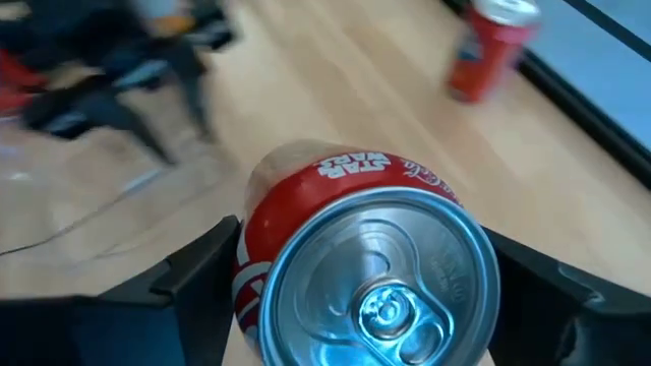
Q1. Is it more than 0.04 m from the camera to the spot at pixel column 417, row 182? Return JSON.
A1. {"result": true}

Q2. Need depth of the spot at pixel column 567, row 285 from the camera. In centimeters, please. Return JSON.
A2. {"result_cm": 6.4}

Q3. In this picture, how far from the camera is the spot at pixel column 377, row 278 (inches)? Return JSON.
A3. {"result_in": 3.1}

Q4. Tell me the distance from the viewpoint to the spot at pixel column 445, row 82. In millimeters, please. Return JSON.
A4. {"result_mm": 437}

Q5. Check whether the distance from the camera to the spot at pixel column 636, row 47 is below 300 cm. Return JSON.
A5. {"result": true}

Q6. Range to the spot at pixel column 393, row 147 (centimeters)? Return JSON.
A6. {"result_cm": 41.0}

